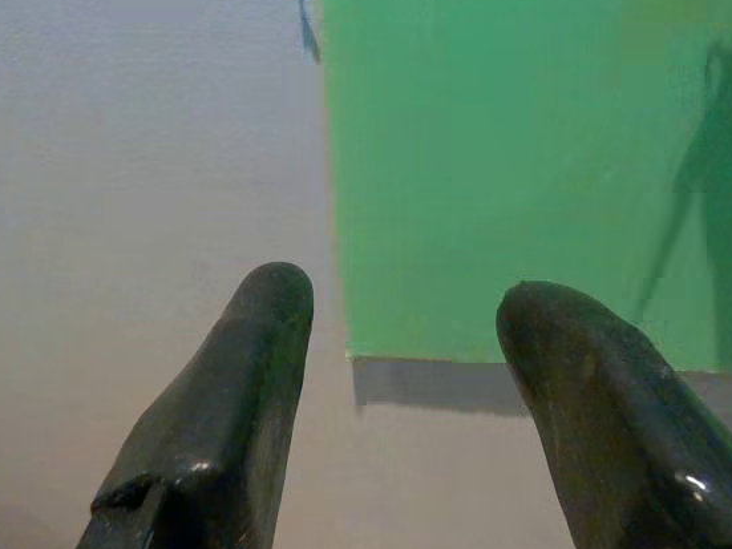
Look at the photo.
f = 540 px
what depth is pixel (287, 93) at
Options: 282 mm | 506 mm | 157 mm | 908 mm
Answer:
282 mm
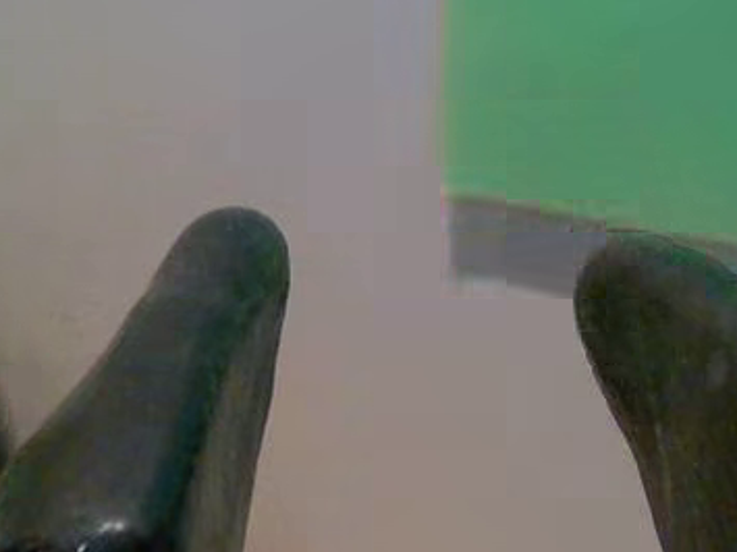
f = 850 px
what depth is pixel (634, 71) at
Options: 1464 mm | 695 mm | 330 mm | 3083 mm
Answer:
330 mm
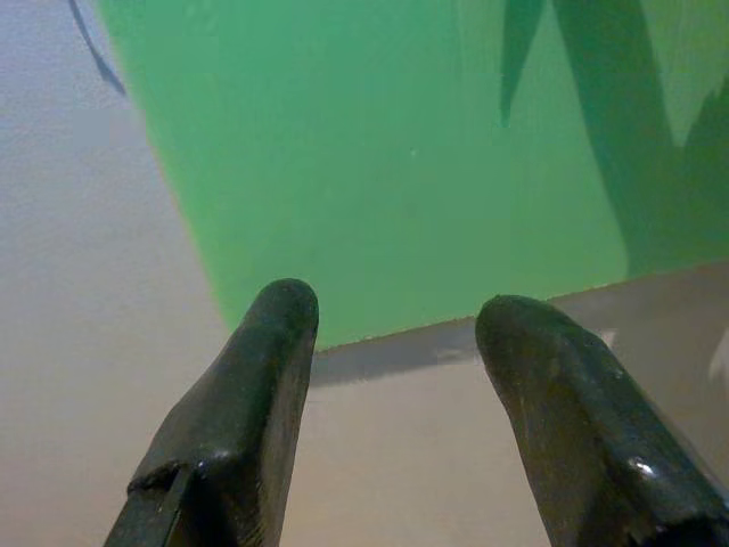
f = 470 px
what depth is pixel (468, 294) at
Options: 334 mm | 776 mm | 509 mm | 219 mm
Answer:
334 mm
